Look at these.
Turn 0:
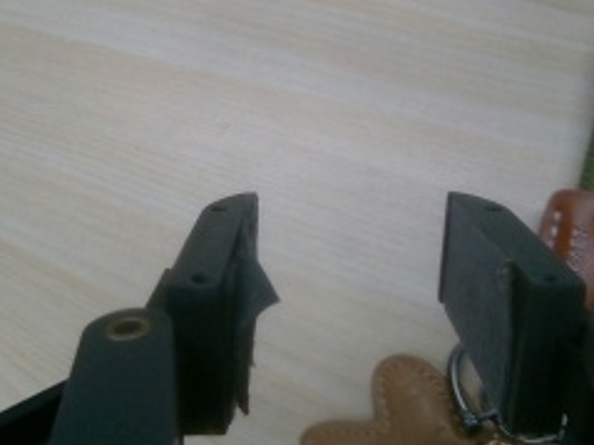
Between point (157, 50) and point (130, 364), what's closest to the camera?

Point (130, 364).

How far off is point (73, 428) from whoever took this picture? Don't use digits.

Five centimetres.

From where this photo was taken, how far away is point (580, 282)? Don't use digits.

Seven centimetres.

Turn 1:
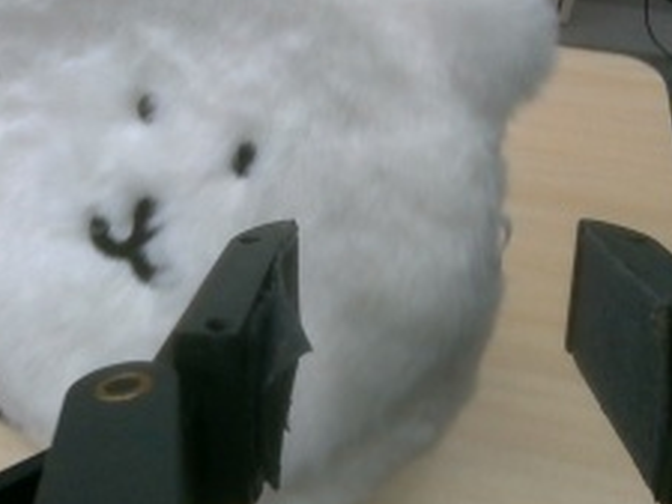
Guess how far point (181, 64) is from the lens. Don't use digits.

Thirteen centimetres.

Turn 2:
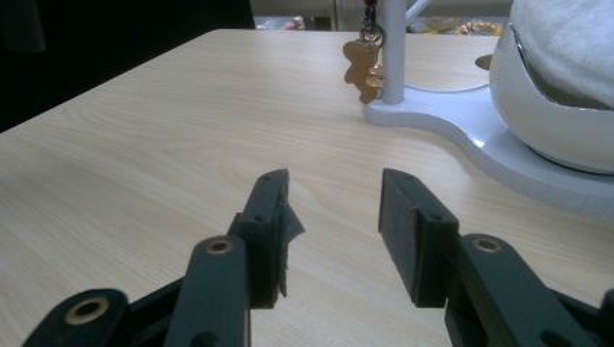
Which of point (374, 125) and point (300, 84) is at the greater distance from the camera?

Point (300, 84).

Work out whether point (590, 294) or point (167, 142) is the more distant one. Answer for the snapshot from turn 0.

Point (167, 142).

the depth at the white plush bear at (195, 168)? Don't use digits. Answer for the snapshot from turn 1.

Thirteen centimetres.

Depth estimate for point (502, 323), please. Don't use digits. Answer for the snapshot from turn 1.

Twenty-five centimetres.

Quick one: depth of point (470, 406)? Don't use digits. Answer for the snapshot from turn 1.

Twenty-three centimetres.

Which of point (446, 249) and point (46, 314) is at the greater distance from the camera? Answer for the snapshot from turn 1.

Point (46, 314).

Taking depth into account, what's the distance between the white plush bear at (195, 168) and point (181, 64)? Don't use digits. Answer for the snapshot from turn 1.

Two centimetres.

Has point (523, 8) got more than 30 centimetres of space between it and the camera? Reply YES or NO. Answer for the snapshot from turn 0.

NO.

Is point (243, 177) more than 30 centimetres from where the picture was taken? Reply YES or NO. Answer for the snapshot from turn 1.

NO.

